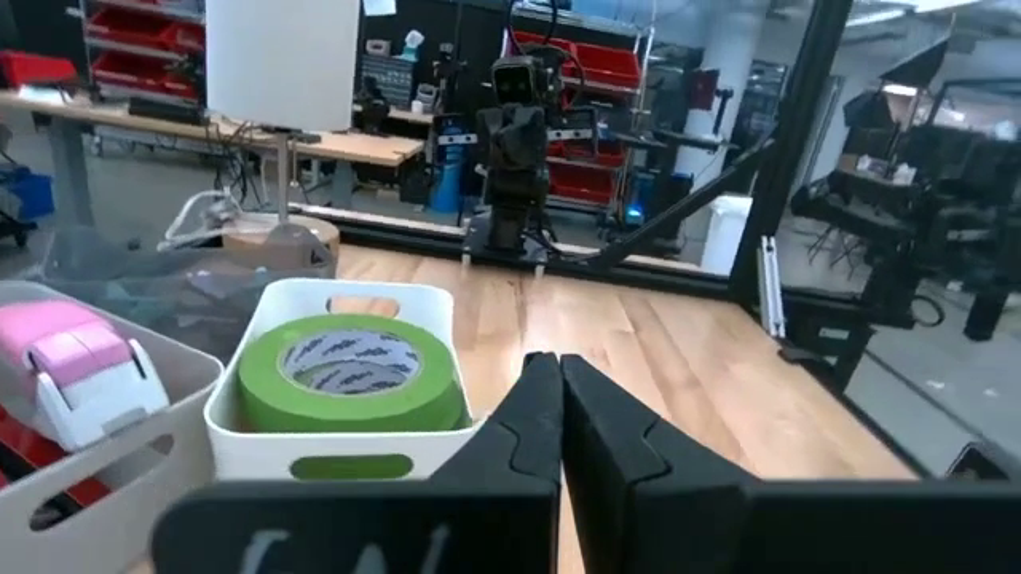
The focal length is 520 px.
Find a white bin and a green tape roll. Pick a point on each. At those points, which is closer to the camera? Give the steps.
White bin: pixel (98, 542), depth ~ 22.5 cm
Green tape roll: pixel (342, 373), depth ~ 34.9 cm
Comparison: 22.5 < 34.9
Closer: white bin
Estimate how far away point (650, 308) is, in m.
0.698
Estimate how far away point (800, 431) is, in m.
0.464
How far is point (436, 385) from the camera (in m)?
0.295
